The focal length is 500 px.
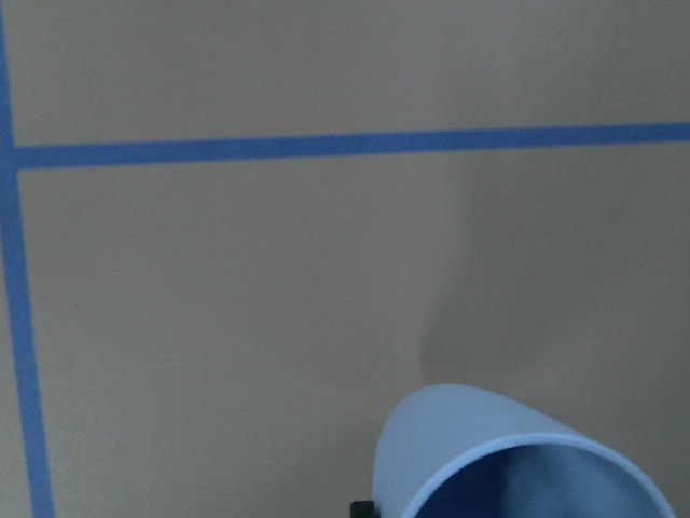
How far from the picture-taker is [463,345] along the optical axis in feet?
0.893

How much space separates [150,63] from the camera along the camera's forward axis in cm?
23.3

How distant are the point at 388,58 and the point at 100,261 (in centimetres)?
17.1

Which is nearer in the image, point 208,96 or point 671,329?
point 208,96

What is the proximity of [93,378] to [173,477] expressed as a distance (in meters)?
0.065

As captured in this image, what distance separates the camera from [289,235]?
25.2 cm

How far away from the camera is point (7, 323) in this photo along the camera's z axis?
236 millimetres

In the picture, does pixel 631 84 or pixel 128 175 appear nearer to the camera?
pixel 128 175

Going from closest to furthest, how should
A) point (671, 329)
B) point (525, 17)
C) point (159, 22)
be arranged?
1. point (159, 22)
2. point (525, 17)
3. point (671, 329)

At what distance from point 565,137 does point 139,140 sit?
21.6cm

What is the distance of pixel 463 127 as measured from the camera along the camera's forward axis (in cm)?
25.8

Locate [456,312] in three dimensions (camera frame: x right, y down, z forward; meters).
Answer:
(0.060, 0.027, 0.269)

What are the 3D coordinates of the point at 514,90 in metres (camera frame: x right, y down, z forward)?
(0.088, -0.089, 0.260)

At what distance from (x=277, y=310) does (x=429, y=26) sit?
0.161m

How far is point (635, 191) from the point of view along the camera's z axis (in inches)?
10.90

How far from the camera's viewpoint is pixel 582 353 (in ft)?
0.929

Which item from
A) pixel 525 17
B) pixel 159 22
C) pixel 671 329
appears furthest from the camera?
pixel 671 329

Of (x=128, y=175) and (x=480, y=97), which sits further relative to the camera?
(x=480, y=97)

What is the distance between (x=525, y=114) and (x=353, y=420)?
0.607 ft

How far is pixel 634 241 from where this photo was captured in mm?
280

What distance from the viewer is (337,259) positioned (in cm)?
25.7

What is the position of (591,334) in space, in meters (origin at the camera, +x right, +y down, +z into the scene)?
(0.139, 0.041, 0.283)
